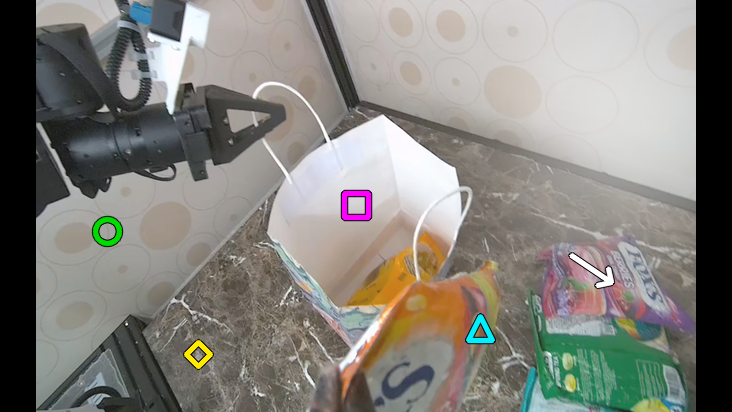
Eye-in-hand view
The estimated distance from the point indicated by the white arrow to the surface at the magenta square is 13.4 inches.
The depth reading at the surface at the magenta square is 20.1 inches.
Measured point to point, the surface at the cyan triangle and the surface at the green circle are 29.1 inches apart.
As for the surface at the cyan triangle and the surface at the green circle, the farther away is the surface at the green circle.
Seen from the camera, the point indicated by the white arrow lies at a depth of 18.5 inches.
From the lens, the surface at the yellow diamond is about 24.9 inches away.
